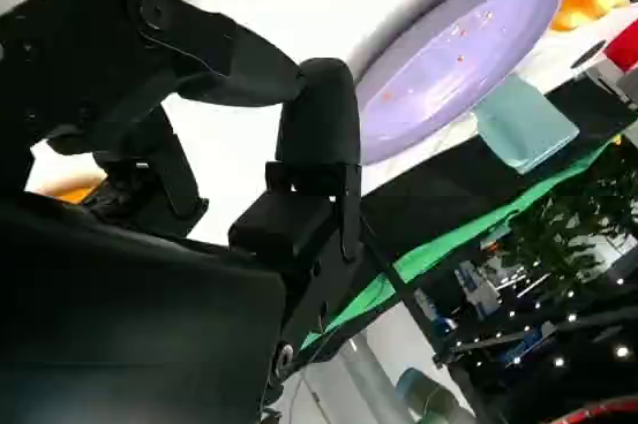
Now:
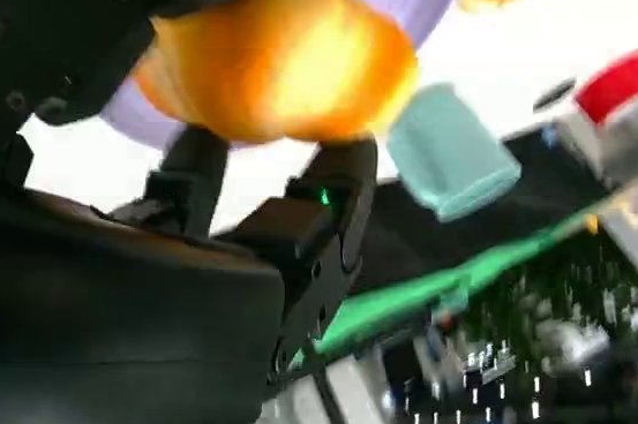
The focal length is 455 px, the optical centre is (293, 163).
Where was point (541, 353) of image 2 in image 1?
[575, 267]
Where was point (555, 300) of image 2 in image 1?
[583, 216]
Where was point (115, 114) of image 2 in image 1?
hidden
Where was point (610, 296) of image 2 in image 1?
[637, 205]
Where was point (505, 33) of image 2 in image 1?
hidden
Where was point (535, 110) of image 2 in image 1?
[572, 68]
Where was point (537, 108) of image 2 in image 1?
[573, 67]
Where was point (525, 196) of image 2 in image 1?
hidden
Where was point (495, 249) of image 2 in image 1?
[541, 182]
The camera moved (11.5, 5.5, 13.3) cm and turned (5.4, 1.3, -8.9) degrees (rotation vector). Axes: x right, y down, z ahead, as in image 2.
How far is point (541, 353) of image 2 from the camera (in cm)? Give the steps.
Match in image 1: (575, 267)
Lens distortion: small
Without the rotation = (575, 267) rotated by (-5.4, -1.3, 8.9) degrees = (546, 354)
Disparity in x = 546 - 541 = 5 px, too small to triangulate
Depth by eye ≈ 361.5 cm
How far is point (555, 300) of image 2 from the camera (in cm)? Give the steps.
Match in image 1: (583, 216)
Lens distortion: small
Without the rotation = (583, 216) rotated by (-5.4, -1.3, 8.9) degrees = (559, 303)
Disparity in x = 559 - 555 = 4 px, too small to triangulate
Depth by eye ≈ 358.1 cm
